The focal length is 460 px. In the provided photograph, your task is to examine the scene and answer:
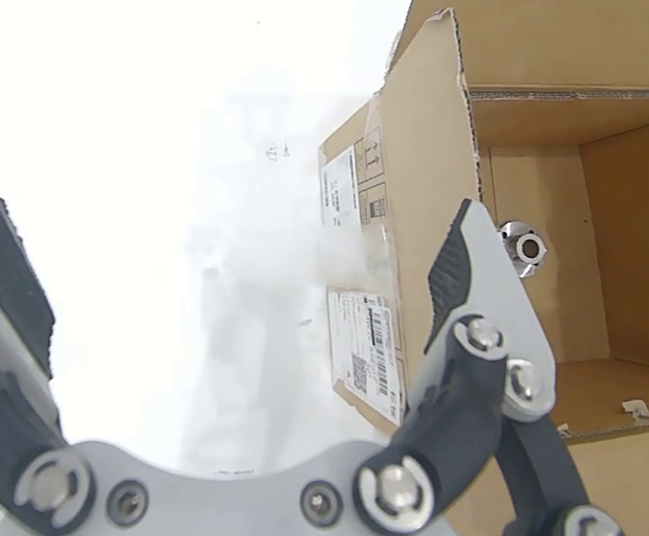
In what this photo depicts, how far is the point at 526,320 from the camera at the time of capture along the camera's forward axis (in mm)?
102

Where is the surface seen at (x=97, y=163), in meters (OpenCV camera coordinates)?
(-0.214, -0.095, 0.398)

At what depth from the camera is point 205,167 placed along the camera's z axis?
1.405ft

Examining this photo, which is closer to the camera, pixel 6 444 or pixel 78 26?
pixel 6 444

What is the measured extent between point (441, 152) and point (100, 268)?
0.322 m

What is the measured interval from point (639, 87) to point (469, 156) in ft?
0.772

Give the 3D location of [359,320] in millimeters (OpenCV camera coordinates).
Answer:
(25, 38, 364)

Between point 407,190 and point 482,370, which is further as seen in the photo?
point 407,190

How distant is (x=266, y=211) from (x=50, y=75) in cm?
25.3

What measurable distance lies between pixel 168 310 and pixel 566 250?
0.389 metres

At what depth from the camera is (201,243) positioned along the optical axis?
1.410 feet

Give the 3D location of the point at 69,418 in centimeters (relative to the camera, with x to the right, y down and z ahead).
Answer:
(-22.5, 13.8, 39.9)

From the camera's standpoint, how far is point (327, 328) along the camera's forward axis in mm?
466

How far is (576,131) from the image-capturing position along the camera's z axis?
0.442m

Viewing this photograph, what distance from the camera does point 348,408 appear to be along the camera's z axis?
1.548 ft

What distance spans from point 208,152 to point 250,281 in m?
0.131

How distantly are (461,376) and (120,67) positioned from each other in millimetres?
437

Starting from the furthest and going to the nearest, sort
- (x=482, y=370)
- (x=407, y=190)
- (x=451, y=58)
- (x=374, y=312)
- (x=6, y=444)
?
(x=374, y=312)
(x=407, y=190)
(x=451, y=58)
(x=482, y=370)
(x=6, y=444)

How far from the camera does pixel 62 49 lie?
38.2cm

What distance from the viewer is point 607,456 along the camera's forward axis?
1.122ft

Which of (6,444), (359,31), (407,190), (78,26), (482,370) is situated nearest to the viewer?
(6,444)

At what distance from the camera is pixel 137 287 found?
0.413 m

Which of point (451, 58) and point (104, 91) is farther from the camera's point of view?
point (104, 91)
